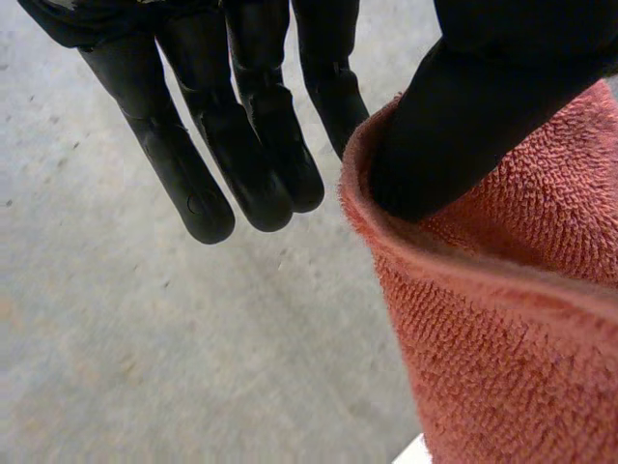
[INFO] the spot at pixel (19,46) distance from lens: 70.7 cm
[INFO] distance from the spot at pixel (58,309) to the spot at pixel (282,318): 36.8 cm
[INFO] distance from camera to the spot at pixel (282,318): 69.9 cm
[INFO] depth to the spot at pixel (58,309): 60.5 cm
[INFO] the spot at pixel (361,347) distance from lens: 72.4 cm
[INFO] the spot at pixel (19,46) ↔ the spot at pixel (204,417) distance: 75.6 cm
